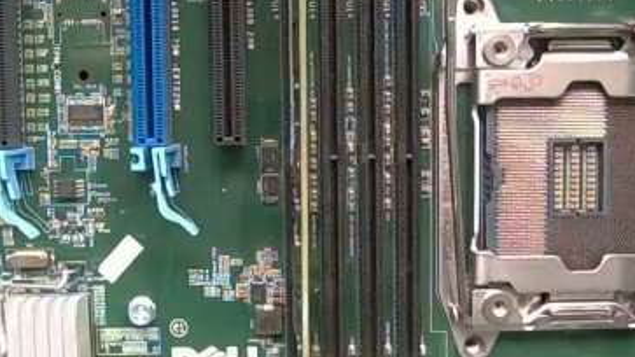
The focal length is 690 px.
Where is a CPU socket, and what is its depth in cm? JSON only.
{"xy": [576, 161], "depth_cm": 18.9}
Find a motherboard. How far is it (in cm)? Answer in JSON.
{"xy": [287, 56], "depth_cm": 18.9}
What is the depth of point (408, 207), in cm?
19.0
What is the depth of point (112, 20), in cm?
18.9
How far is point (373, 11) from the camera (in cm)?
18.8
